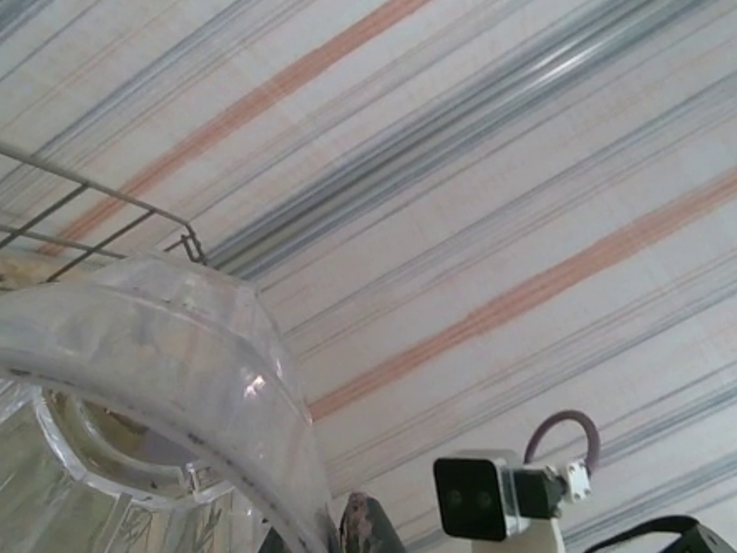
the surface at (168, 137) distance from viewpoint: 619 mm
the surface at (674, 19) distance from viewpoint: 881 mm
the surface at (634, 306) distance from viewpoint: 853 mm
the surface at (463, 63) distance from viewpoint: 803 mm
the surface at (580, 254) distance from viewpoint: 873 mm
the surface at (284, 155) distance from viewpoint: 783 mm
